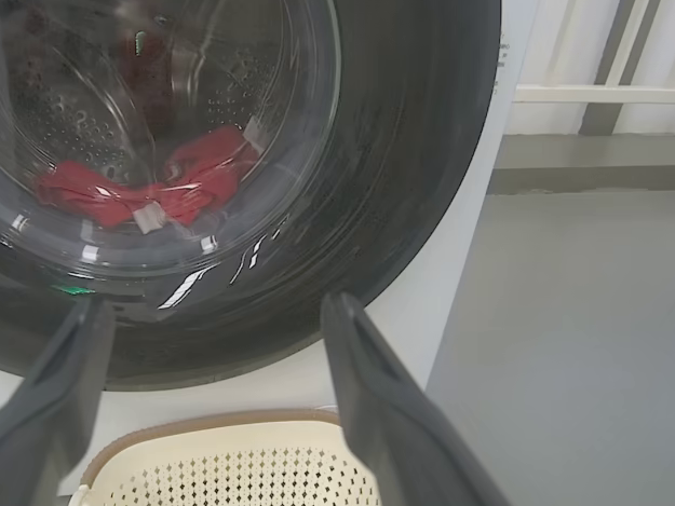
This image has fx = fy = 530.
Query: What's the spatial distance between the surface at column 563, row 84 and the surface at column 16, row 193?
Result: The surface at column 563, row 84 and the surface at column 16, row 193 are 1469 millimetres apart.
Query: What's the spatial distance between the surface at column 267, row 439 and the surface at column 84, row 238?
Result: The surface at column 267, row 439 and the surface at column 84, row 238 are 293 millimetres apart.
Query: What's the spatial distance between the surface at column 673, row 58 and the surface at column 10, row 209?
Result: The surface at column 673, row 58 and the surface at column 10, row 209 are 1646 millimetres apart.
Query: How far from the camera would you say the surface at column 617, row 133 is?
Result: From where the picture was taken, the surface at column 617, row 133 is about 1627 millimetres away.
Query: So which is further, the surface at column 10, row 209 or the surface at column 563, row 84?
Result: For the surface at column 10, row 209 versus the surface at column 563, row 84, the deeper object is the surface at column 563, row 84.
